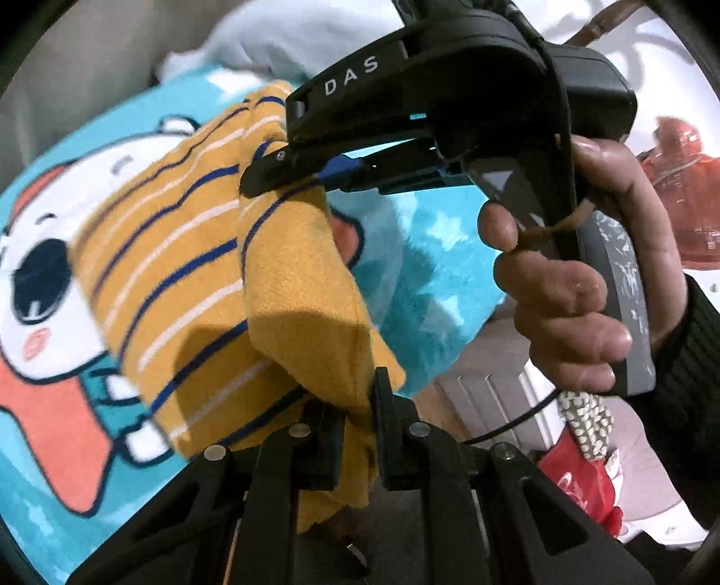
1. Give me the depth of the spot at pixel (x=181, y=398).
Approximately 13 centimeters.
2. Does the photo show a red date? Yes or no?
No.
3. Which is the more faraway one, the turquoise cartoon blanket at (x=428, y=251) or the spot at pixel (x=342, y=131)?
The turquoise cartoon blanket at (x=428, y=251).
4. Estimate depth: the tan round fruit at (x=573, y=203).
Not in view.
